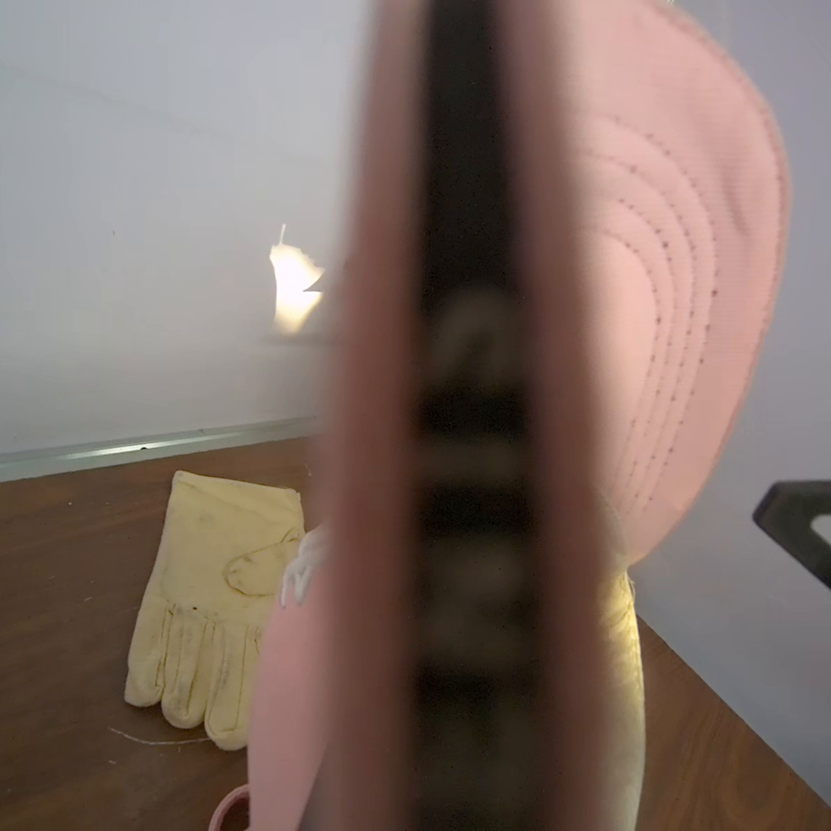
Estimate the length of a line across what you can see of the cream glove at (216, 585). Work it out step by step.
Actual size ≈ 22.1 cm
Opposite edges: (180, 727), (244, 482)
Apparent size = √((244 − 180)² + (727 − 482)²) = 253 px
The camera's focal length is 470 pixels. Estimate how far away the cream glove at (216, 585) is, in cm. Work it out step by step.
Distance from the camera = focal length × actual size / apparent size = 470 × 22.1 / 253 = 41.1 cm
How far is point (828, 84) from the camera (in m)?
0.42
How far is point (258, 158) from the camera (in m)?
0.39
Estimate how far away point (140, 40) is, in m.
0.31
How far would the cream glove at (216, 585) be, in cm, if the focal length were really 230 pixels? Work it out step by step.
Distance from the camera = focal length × actual size / apparent size = 230 × 22.1 / 253 = 20.1 cm
